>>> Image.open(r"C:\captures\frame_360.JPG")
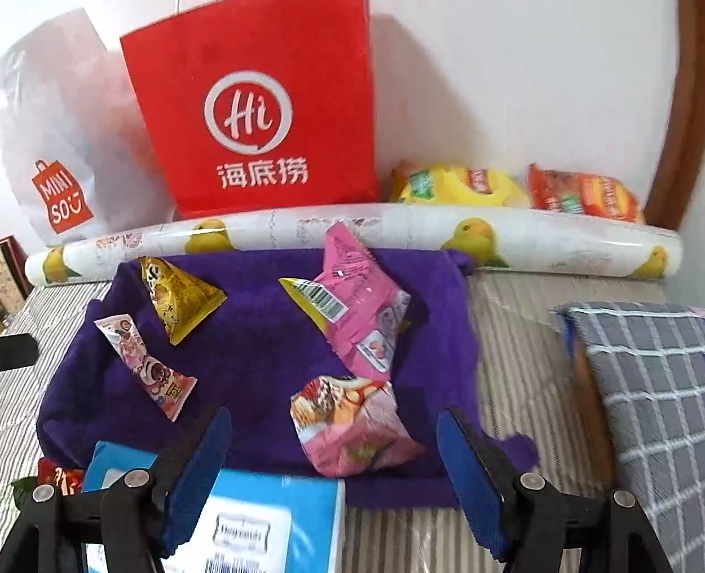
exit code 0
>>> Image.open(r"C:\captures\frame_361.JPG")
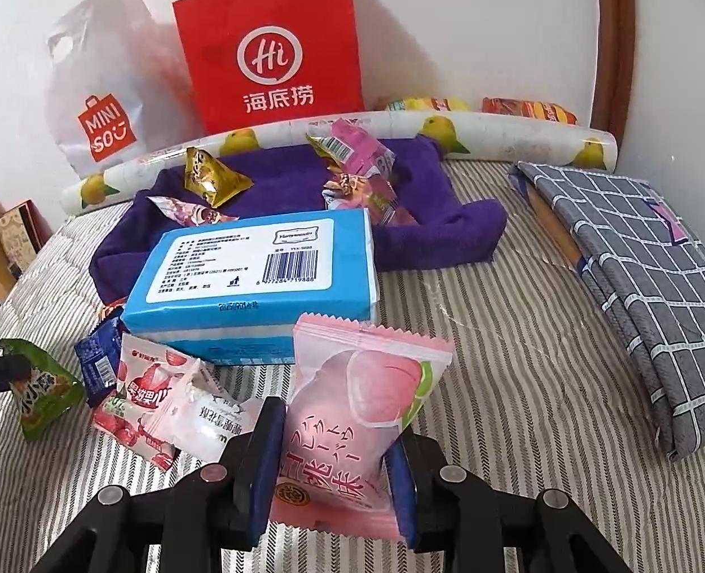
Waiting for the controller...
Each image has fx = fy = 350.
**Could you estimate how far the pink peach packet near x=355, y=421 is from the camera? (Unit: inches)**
Somewhere near 3.7 in.

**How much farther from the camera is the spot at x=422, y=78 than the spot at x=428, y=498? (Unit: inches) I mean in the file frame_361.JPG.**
The gap is 16.9 in.

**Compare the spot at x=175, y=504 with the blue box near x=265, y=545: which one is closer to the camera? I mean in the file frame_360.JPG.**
Looks like the spot at x=175, y=504.

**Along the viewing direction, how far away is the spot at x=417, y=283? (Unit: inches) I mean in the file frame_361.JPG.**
I'd estimate 10.4 in.

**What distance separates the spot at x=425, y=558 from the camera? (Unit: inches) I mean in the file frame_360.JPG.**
6.2 in from the camera.

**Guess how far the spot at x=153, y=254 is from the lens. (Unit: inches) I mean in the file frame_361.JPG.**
Maybe 8.5 in.

